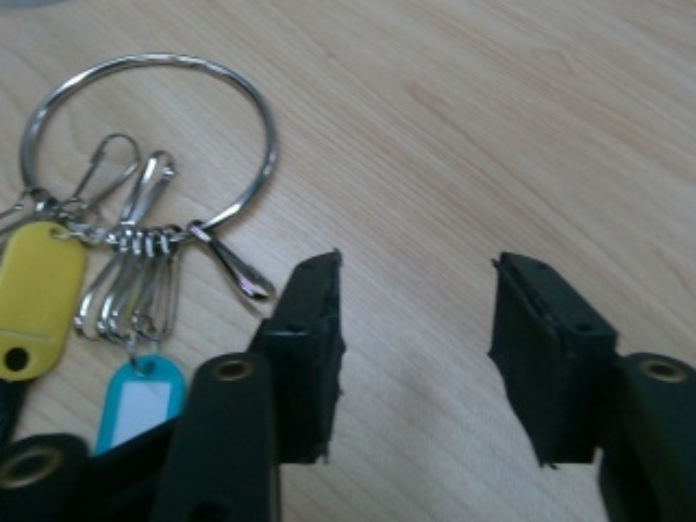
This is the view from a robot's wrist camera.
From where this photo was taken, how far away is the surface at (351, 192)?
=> ~0.175 meters.
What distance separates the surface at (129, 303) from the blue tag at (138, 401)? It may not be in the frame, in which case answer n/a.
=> ~0.031 meters.
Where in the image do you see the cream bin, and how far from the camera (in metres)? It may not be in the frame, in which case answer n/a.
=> n/a
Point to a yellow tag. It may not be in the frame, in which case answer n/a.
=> (29, 288)
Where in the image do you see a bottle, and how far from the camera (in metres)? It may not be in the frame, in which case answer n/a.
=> n/a
